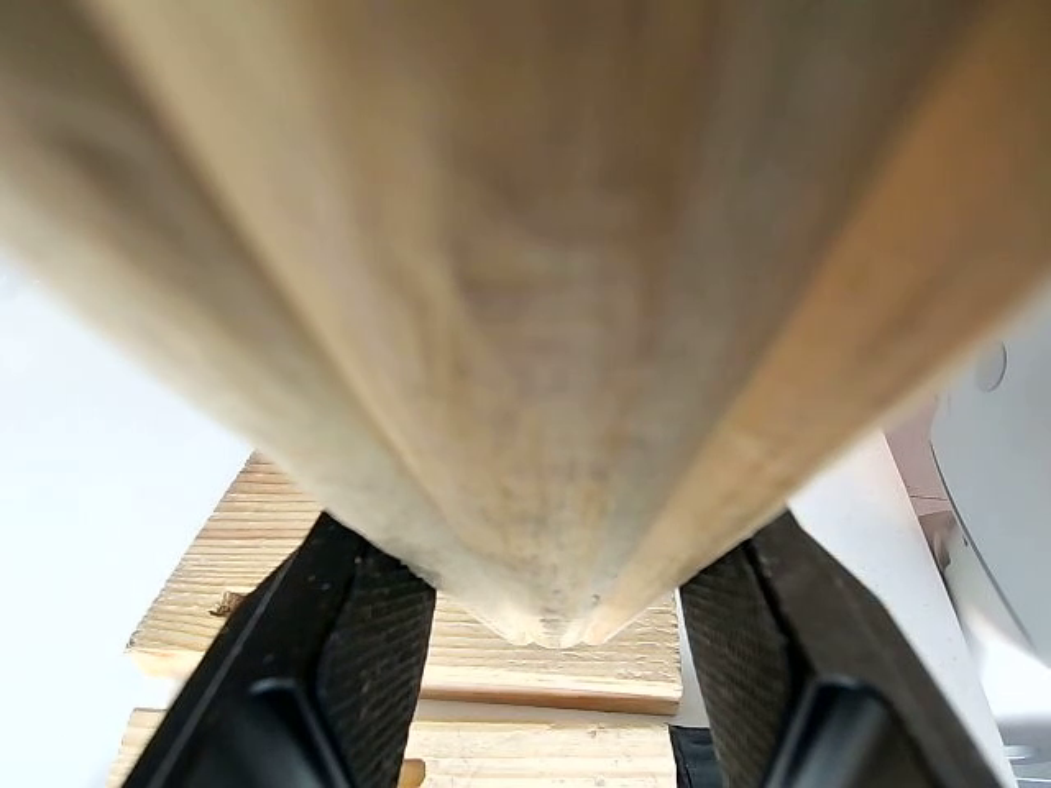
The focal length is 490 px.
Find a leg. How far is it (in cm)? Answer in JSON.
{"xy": [542, 278], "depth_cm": 3.8}
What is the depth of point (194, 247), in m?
0.039
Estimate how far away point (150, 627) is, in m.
0.176
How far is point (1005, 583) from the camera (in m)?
0.211
